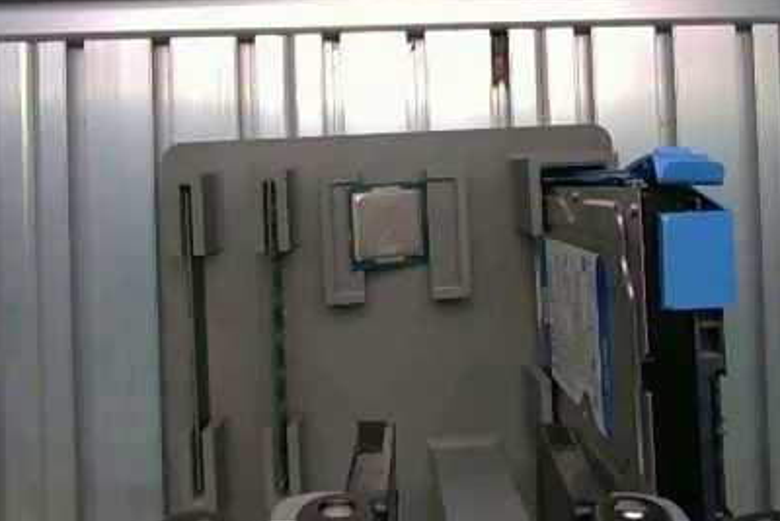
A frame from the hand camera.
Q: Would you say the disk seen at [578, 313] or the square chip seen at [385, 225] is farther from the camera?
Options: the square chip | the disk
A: the square chip
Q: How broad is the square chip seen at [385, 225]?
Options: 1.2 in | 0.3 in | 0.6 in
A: 1.2 in
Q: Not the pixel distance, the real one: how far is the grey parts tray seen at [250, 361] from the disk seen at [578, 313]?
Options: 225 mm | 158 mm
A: 158 mm
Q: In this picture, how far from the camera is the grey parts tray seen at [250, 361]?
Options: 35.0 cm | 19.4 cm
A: 35.0 cm
